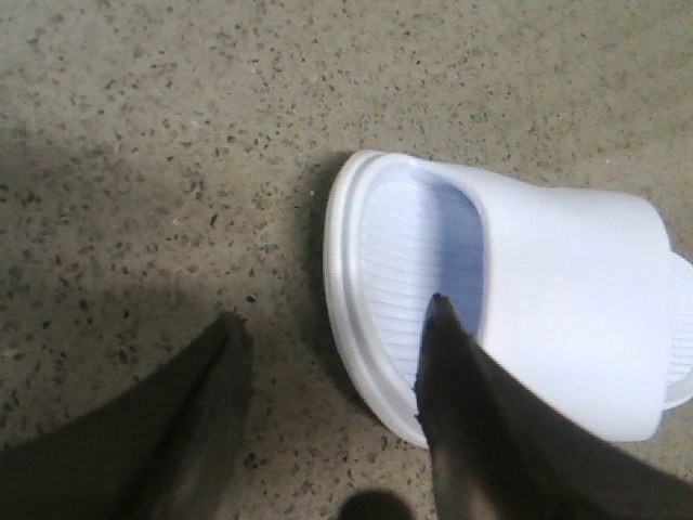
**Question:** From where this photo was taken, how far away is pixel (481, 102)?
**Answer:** 24.2 centimetres

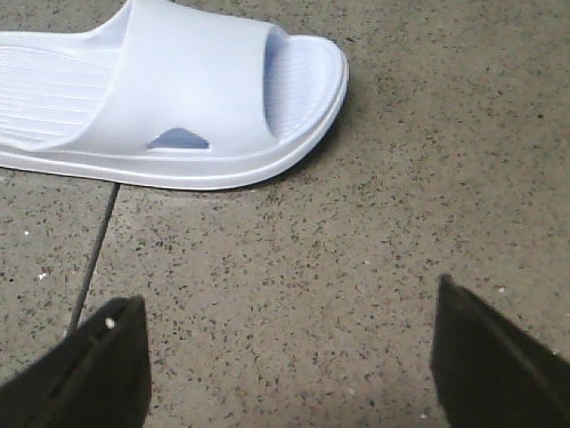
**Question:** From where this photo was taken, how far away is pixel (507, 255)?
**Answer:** 28.6 centimetres

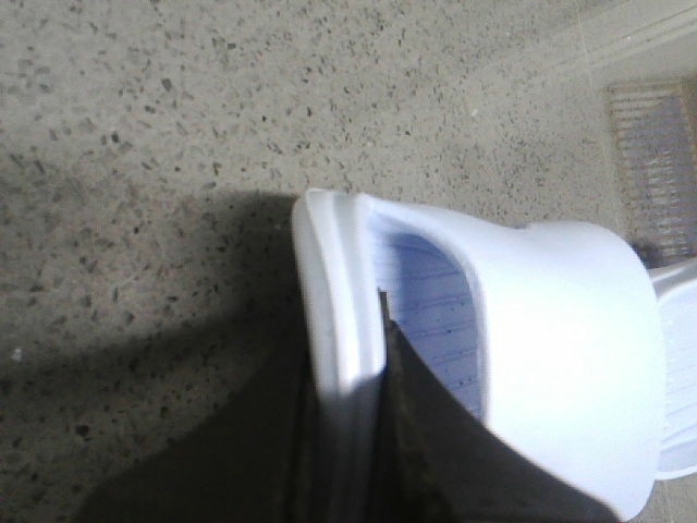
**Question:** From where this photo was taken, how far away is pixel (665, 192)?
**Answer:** 43.7 centimetres

